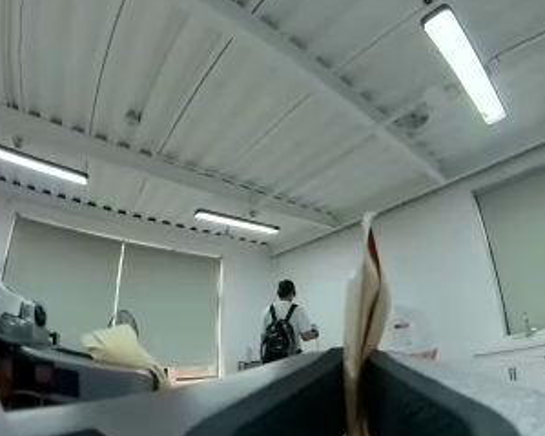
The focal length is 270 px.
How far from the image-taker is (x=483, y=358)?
5.863 ft

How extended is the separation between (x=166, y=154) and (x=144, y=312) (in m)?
2.918

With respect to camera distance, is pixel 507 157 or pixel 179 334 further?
pixel 179 334

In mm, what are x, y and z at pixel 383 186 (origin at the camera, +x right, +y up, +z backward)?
(1476, 428, -3468)

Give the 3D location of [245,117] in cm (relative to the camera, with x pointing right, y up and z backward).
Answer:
(-26.8, 88.8, -244.5)

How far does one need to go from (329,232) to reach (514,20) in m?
3.902

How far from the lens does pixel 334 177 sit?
10.980ft

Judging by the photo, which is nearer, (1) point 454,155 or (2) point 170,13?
(2) point 170,13

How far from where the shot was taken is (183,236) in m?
5.095

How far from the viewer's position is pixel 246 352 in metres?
5.024

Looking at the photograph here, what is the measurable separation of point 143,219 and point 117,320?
165.4 centimetres

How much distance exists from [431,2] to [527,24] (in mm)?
807

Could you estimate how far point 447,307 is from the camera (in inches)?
105.60

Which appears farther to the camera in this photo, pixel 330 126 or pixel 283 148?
pixel 283 148

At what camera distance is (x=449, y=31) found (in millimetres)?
1127

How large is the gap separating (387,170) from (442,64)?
158.4 centimetres

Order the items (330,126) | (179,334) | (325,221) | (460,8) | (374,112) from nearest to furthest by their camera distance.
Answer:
(460,8) < (374,112) < (330,126) < (325,221) < (179,334)

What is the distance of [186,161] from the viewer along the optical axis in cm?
311.2

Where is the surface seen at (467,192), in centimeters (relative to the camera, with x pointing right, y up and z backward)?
(236.8, 32.7, -279.7)

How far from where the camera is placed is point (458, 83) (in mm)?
1524

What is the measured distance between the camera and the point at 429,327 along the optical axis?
9.208ft

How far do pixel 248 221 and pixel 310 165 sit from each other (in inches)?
49.18

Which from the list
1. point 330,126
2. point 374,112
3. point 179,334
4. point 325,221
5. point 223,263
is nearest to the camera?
point 374,112
